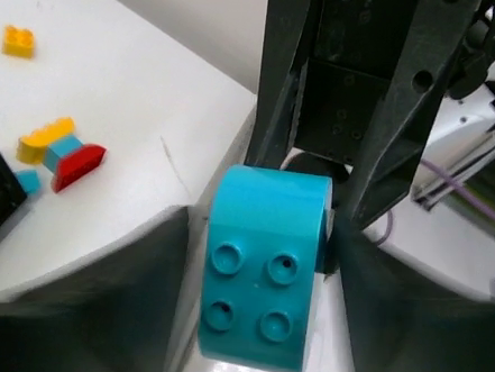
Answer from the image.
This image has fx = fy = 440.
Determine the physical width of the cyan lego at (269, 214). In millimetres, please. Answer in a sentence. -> A gripper closing on the cyan lego at (269, 214) needs an opening of about 31 millimetres.
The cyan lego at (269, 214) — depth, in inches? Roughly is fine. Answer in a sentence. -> From where the picture was taken, the cyan lego at (269, 214) is about 5 inches away.
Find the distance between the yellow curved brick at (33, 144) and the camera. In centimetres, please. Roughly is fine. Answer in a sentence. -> The distance from the camera to the yellow curved brick at (33, 144) is 44 centimetres.
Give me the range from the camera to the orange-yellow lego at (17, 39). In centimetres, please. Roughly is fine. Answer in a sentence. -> The range from the camera to the orange-yellow lego at (17, 39) is 53 centimetres.
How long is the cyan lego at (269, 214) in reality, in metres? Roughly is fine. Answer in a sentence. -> Judging from the image, the cyan lego at (269, 214) is about 0.06 metres long.
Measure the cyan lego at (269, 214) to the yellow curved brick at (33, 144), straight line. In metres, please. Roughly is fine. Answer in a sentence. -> A string stretched from the cyan lego at (269, 214) to the yellow curved brick at (33, 144) would measure 0.41 metres.
